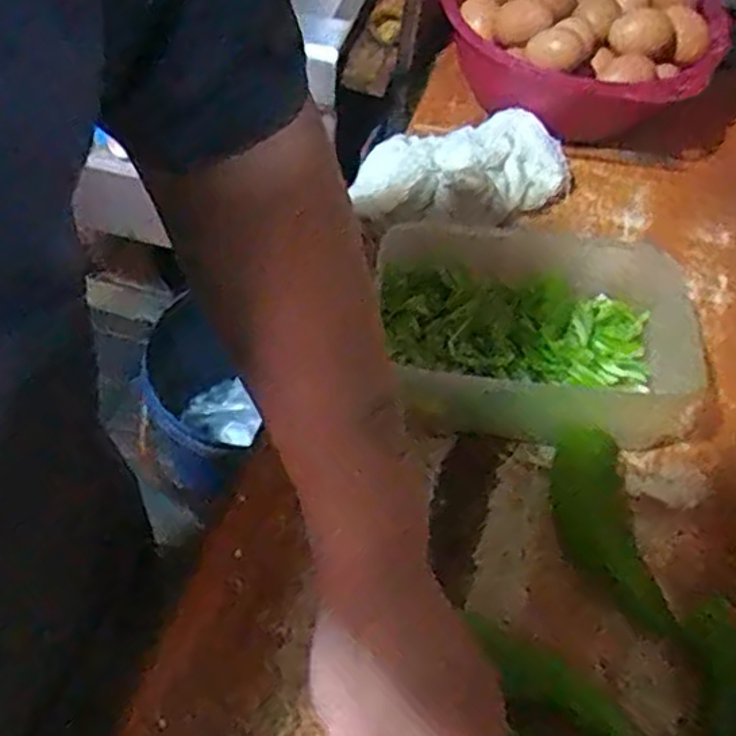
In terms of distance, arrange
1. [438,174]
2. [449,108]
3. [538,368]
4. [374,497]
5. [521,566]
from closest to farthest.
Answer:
1. [374,497]
2. [521,566]
3. [538,368]
4. [438,174]
5. [449,108]

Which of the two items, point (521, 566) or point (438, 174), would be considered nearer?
point (521, 566)

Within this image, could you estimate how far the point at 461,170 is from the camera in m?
0.690

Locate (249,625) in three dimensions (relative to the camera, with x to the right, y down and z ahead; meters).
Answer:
(-0.073, 0.158, 0.500)

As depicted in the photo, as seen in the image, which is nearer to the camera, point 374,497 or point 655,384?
point 374,497

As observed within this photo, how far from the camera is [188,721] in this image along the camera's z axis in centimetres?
46.9

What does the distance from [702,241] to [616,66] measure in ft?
0.571

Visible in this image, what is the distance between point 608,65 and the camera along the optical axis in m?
0.739

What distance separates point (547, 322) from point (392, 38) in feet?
1.419

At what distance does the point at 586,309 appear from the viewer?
2.091 ft

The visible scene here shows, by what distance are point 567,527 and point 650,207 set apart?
335 mm

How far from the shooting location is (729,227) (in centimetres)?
73.3

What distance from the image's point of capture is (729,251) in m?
0.728

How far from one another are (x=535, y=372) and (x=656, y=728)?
0.236 m

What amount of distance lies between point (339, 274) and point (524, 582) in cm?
27.5

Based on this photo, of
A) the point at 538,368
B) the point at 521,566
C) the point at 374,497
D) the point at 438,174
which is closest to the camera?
the point at 374,497

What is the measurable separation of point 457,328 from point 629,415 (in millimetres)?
135

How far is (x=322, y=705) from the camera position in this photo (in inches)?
13.80

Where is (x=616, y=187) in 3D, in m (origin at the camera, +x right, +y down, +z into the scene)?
(0.228, -0.168, 0.759)

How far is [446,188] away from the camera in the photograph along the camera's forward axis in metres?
0.692

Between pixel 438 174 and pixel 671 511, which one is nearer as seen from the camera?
pixel 671 511

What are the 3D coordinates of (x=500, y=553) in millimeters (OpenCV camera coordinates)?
(86, 121, 545)

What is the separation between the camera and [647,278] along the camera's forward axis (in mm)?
630
